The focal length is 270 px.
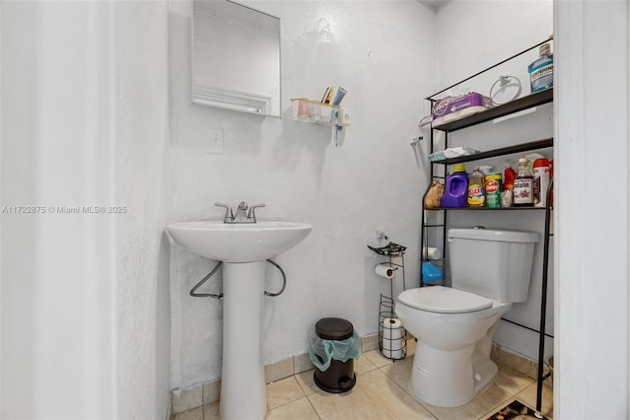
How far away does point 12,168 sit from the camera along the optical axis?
265 mm

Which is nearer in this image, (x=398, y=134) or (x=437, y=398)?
(x=437, y=398)

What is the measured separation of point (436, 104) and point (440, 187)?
0.52m

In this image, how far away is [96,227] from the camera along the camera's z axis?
32 cm

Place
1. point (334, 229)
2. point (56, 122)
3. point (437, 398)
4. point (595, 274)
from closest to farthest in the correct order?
point (56, 122) → point (595, 274) → point (437, 398) → point (334, 229)

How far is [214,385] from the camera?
4.03 ft

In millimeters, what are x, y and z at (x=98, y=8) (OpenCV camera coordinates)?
(-250, -232, 313)

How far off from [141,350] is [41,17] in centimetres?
56

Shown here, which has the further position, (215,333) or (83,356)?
(215,333)

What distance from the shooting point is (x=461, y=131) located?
69.7 inches

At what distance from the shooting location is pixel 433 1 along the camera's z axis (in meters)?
1.85

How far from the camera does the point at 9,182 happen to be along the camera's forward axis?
0.86ft

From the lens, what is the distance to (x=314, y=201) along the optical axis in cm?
147

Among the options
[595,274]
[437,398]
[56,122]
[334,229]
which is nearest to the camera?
[56,122]

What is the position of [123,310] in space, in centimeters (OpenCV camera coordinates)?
(-28, 15, 40)

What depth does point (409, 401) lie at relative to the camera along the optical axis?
3.96 feet

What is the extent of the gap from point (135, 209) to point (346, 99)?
1354mm

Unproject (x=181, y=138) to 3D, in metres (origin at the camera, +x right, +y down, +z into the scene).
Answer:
(-0.57, -0.31, 1.17)

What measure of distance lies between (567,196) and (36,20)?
766 mm

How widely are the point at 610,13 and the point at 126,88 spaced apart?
0.78 metres

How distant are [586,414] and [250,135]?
1351 mm

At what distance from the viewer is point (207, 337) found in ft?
4.02

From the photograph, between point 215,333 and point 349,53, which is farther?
point 349,53
